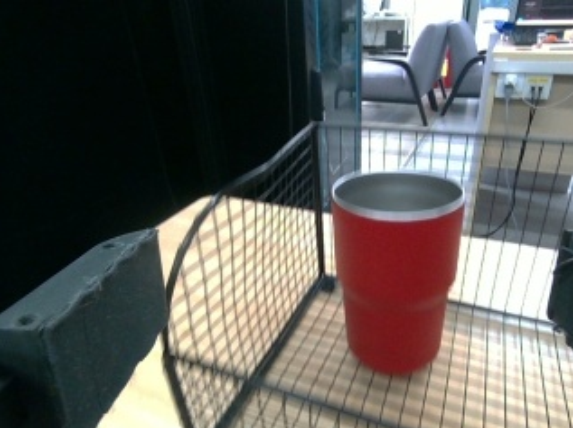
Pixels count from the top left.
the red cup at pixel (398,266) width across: 0.075 m
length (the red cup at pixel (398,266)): 0.146 m
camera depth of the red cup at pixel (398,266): 0.230 m
